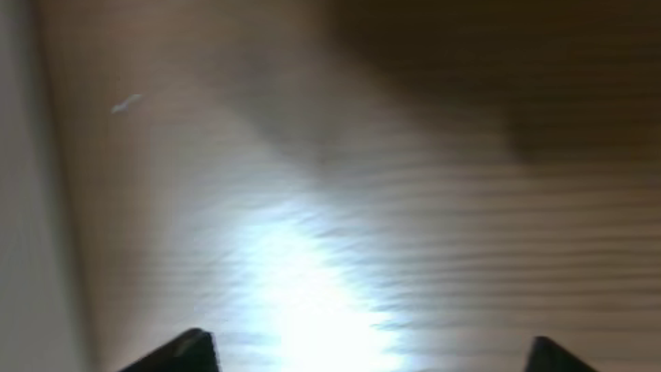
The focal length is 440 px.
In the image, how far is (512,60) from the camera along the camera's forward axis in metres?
0.130

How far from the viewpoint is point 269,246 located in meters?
0.153

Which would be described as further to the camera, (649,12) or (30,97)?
(30,97)

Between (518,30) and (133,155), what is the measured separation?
12.6 cm

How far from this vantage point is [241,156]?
5.76 inches

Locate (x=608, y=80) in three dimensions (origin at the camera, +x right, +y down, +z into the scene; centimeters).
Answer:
(8.4, -3.2, 12.8)

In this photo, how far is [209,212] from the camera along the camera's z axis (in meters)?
0.153

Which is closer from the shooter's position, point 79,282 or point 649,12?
point 649,12

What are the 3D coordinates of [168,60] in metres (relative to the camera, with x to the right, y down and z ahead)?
(-0.049, -0.038, 0.141)

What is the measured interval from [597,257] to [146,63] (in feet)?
0.522

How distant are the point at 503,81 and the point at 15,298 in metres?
0.184

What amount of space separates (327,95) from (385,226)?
47 millimetres

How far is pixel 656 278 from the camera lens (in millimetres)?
142

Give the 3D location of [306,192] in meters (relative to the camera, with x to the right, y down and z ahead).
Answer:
(-0.007, 0.002, 0.147)

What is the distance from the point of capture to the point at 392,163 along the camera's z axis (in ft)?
0.465

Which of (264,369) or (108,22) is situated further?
(264,369)

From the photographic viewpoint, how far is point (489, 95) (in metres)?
0.133

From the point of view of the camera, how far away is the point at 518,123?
134 millimetres

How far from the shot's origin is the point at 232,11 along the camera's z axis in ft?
0.445

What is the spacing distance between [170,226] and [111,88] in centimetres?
4.7

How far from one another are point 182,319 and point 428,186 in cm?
10.1
